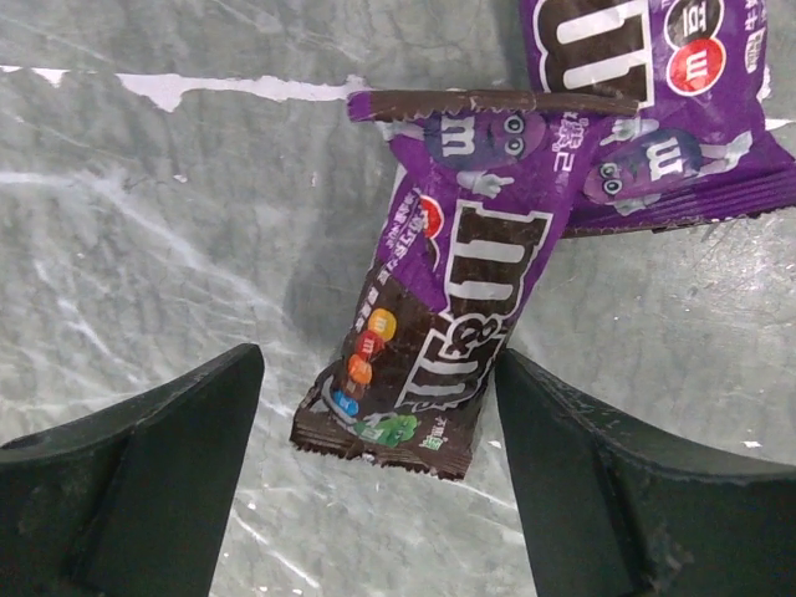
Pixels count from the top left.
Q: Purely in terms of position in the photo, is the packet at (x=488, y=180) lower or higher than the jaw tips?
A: In the photo, the packet at (x=488, y=180) appears higher than the jaw tips.
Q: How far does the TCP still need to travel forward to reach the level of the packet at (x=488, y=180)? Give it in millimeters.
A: 6 mm.
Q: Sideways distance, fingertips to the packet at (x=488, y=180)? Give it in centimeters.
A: 1.8 cm to the right or so.
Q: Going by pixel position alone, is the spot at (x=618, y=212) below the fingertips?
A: No.
